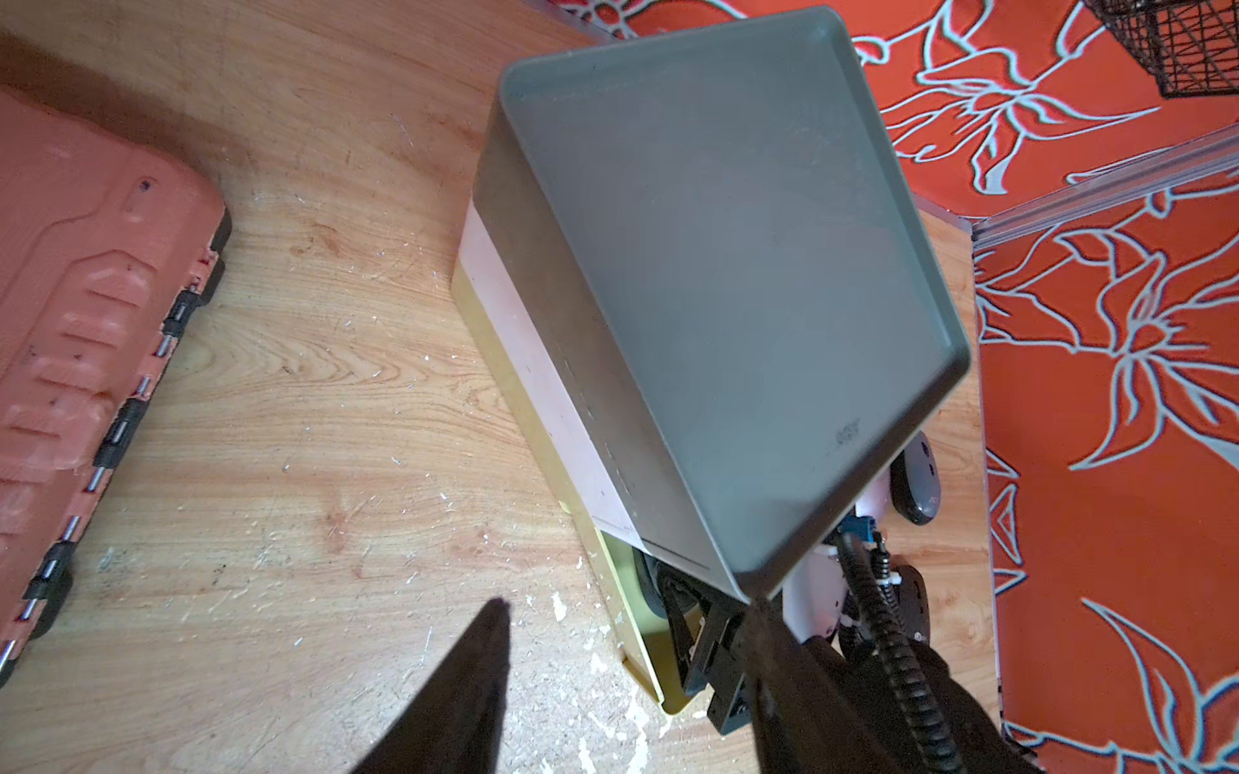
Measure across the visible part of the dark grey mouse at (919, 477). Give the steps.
Real size ≈ 6.0 cm
Opposite edges: (891, 479), (939, 477)
Size in the image = √((939 - 891)² + (479 - 477)²) = 48 px
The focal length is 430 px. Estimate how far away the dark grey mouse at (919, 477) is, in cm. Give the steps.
Distance = focal length × real size / size in the image = 430 × 6.0 / 48 = 53.8 cm
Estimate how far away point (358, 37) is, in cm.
32.1
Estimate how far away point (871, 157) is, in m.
0.23
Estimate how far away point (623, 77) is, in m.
0.17
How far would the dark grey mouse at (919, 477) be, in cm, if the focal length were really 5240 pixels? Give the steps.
Distance = focal length × real size / size in the image = 5240 × 6.0 / 48 = 655.0 cm
